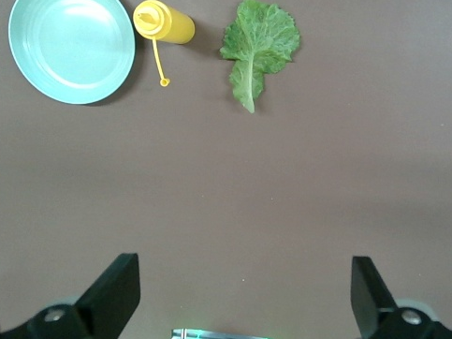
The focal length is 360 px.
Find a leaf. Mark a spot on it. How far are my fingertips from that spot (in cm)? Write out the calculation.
Where the fingertips would meet: at (248, 264), depth ≈ 16.4 cm
Leaf: at (261, 42), depth ≈ 56.6 cm
Ahead = object depth - fingertip depth = 56.6 - 16.4 = 40.2 cm
Right of the fingertips ≈ -0.7 cm
Down from the fingertips ≈ -20.1 cm
Straight-line distance = sqrt(ahead^2 + right^2 + down^2) = sqrt(40.2^2 + (-0.7)^2 + (-20.1)^2) = 45.0 cm
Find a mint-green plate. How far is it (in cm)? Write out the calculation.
Pixel: (71, 37)
Edge pixels: (9, 38), (134, 38)
Span in the image = 134 - 9 = 125 px
Real span ≈ 19.7 cm
Distance = focal length * real span / span in the image = 360 * 19.7 / 125 = 56.7 cm
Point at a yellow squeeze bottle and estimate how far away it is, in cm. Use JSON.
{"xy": [156, 21], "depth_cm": 43.4}
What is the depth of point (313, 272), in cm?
67.1
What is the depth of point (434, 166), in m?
0.62
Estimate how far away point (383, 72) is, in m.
0.59
